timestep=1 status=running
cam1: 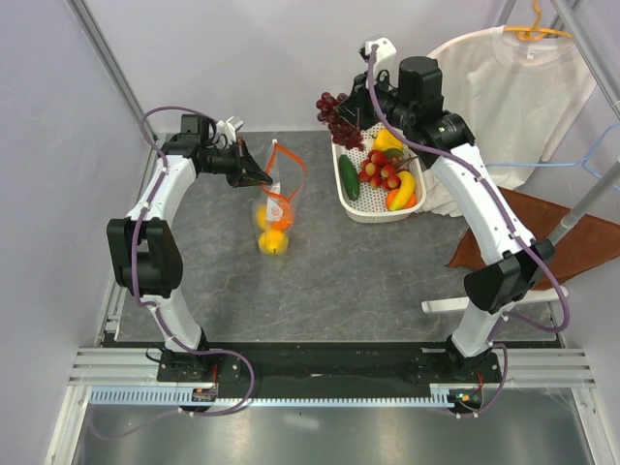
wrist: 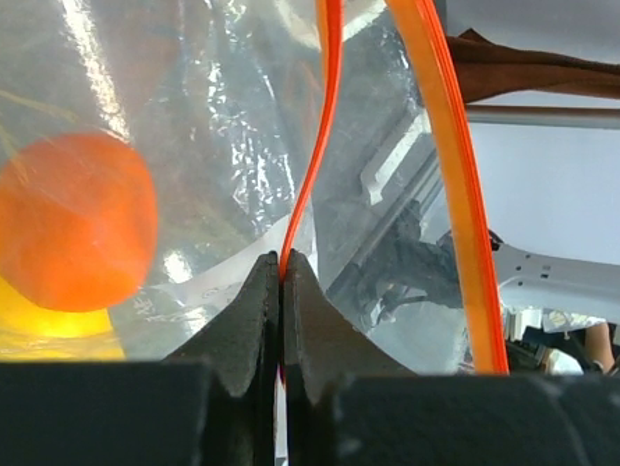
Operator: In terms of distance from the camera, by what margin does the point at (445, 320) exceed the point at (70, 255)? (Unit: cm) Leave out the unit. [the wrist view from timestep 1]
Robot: 80.4
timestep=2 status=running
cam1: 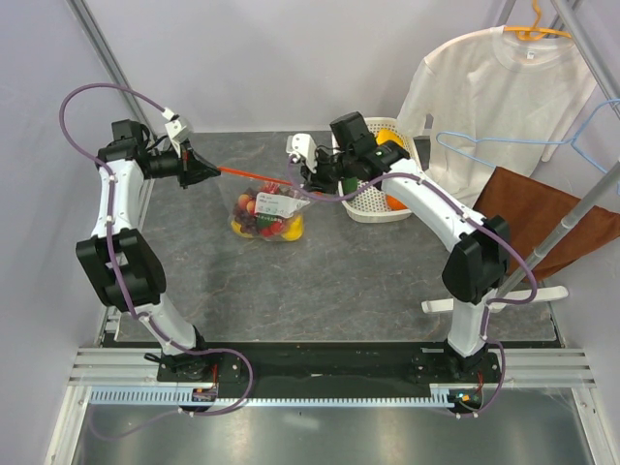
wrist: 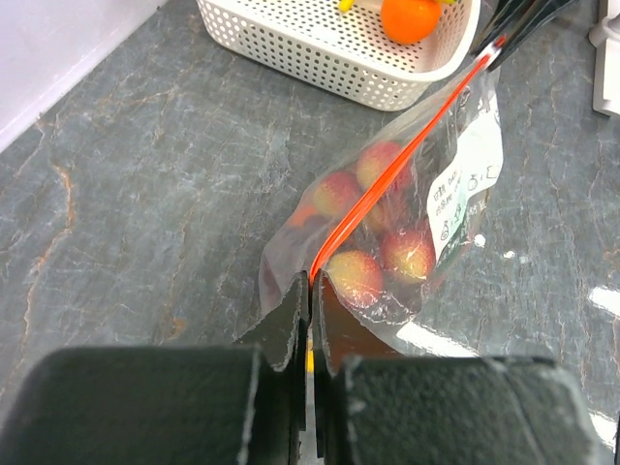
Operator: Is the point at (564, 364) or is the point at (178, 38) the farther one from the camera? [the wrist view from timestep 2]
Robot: point at (178, 38)
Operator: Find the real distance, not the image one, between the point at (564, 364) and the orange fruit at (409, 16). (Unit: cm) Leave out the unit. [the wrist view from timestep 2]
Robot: 45.3
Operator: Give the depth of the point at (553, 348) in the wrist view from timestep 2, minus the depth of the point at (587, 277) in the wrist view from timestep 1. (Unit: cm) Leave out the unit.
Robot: -18.2
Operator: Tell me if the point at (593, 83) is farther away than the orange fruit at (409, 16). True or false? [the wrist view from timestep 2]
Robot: true
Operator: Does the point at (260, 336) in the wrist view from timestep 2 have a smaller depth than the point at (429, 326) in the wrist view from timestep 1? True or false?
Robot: true
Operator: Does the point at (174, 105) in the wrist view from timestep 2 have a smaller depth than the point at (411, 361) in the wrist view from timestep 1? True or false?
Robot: true
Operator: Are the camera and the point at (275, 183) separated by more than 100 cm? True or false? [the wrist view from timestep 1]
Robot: false
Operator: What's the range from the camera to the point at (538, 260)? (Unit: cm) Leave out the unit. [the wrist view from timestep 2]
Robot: 44.3
